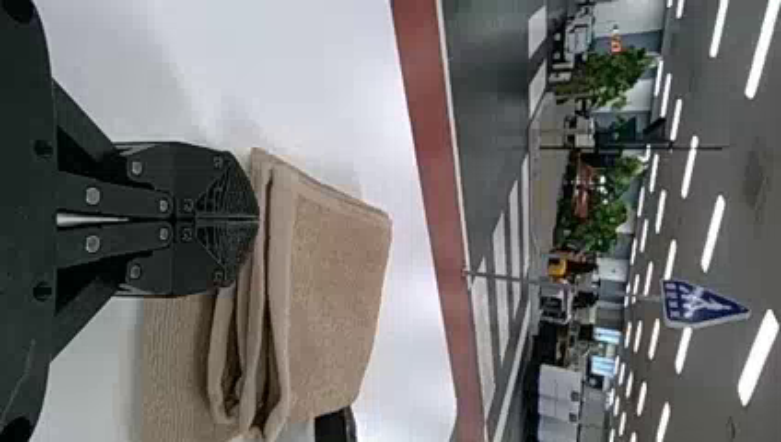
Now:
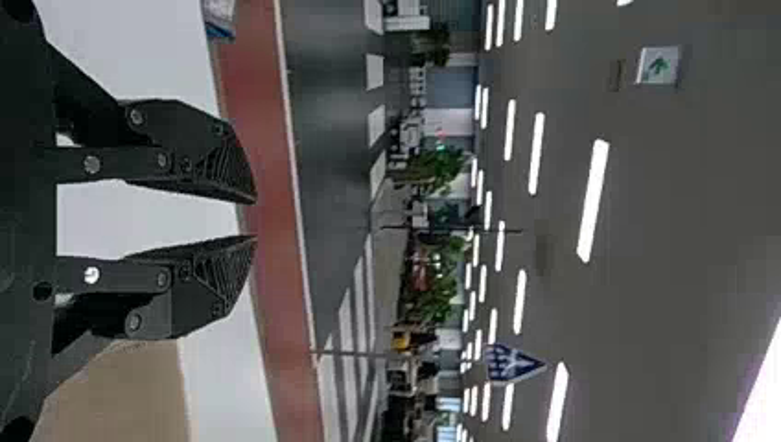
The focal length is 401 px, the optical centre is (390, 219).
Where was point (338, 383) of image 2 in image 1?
[490, 304]
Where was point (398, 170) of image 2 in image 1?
[562, 81]
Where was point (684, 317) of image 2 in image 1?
out of view
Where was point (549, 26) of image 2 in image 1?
out of view
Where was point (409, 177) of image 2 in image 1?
[575, 89]
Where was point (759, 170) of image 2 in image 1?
out of view
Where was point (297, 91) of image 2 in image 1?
[451, 3]
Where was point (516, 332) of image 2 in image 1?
[704, 269]
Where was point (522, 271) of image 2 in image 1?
[720, 198]
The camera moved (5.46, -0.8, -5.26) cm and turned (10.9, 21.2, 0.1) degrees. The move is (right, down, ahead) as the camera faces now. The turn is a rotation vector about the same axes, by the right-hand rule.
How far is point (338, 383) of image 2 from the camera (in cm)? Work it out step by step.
Match in image 1: (490, 304)
Lens distortion: small
Corrected for the turn = (490, 304) rotated by (-10.9, -21.2, -0.1) degrees = (341, 386)
Disparity in x = 341 - 338 = 3 px, too small to triangulate
Depth ≈ 456.0 cm
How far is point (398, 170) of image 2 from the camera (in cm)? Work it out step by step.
Match in image 1: (562, 81)
Lens distortion: small
Corrected for the turn = (562, 81) rotated by (-10.9, -21.2, -0.1) degrees = (400, 170)
Disparity in x = 400 - 398 = 2 px, too small to triangulate
Depth ≈ 896.8 cm
